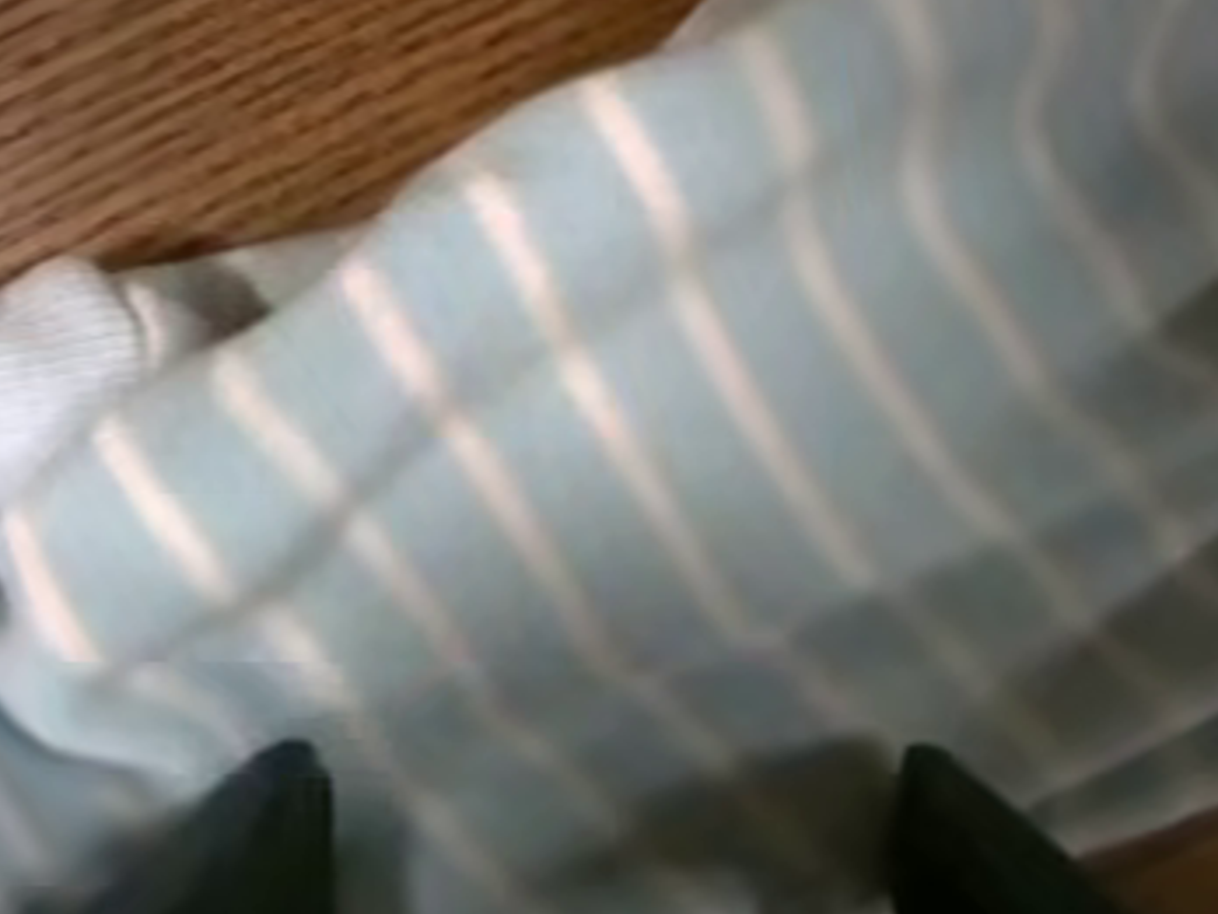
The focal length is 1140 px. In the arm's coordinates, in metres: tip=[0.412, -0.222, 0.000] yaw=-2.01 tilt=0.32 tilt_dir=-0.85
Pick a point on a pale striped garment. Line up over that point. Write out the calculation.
Pale striped garment: at (946, 379)
Spot straight below the gripper: (598, 763)
Error right in the picture ≈ 0.030 m
Error up in the picture ≈ 0.035 m
Picture right, in the arm's axes = (cos(yaw), sin(yaw)) = (cos(-2.01), sin(-2.01)) = (-0.425, -0.905)
Picture up, in the arm's axes = (-sin(yaw), cos(yaw)) = (0.905, -0.425)
Move = error right × picture right + error up × picture up = 0.030 × (-0.425, -0.905) + 0.035 × (0.905, -0.425) = (0.019, -0.042) m
New position = tip + move = (0.412, -0.222) + (0.019, -0.042) = (0.431, -0.264) m
Distance to move = √(0.019² + (-0.042)²) = 0.046 m
Lined up to begin with (within 0.02 m)? 0.046 ≥ 0.02, so no
